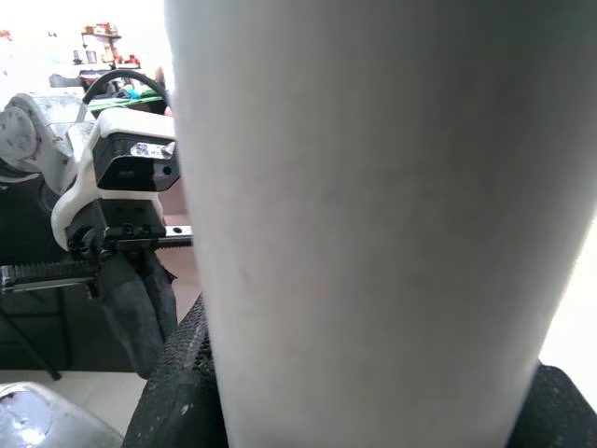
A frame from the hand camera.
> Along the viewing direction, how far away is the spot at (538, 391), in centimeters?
About 6.3cm from the camera.
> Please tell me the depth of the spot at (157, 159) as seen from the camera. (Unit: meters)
Around 0.195m.
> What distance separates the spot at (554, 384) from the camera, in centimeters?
About 6.4cm from the camera.
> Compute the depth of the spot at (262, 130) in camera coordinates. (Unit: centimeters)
Estimated at 4.5cm.
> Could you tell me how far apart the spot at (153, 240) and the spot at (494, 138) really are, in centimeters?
My estimate is 21.5cm.
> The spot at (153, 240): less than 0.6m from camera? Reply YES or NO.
YES
